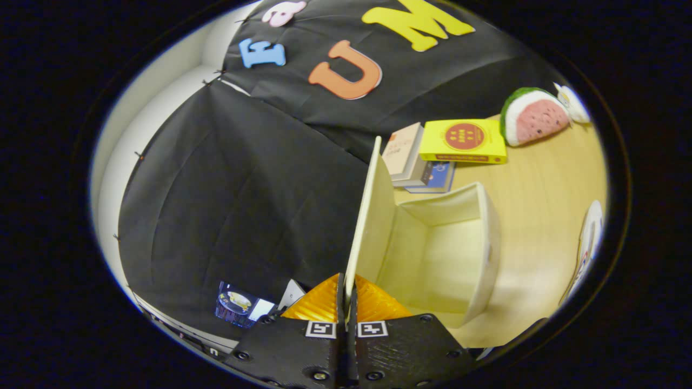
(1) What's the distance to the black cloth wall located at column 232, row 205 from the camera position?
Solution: 0.700 metres
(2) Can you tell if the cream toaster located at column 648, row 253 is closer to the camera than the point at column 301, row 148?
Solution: This image doesn't seem to have a cream toaster in it.
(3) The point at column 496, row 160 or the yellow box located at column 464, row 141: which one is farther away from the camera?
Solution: The yellow box located at column 464, row 141
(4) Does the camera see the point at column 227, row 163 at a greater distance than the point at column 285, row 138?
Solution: Nope
